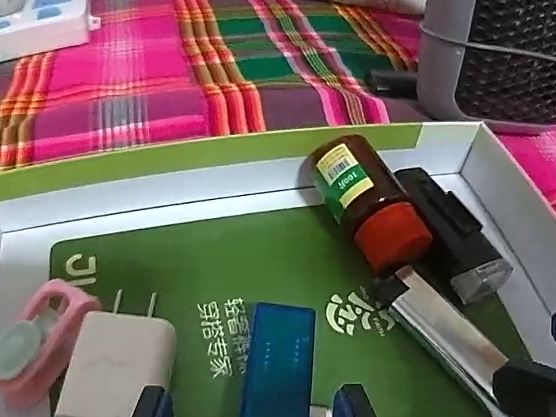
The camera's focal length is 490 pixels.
If this picture were projected onto a screen, which side would the pink clip be on for the audience in front: left or right? Answer: left
If this photo were rotated a full 360 degrees, would the pink clip end up to the left or right of the bottle at pixel (366, 201)? Answer: left
If paint floods the photo upward from the bottom, does the pink clip stay clear of it longer than the bottle at pixel (366, 201)? Answer: no
Trimming the image upward from its lower edge, which of the pink clip or the bottle at pixel (366, 201) is the last to be trimmed off? Answer: the bottle
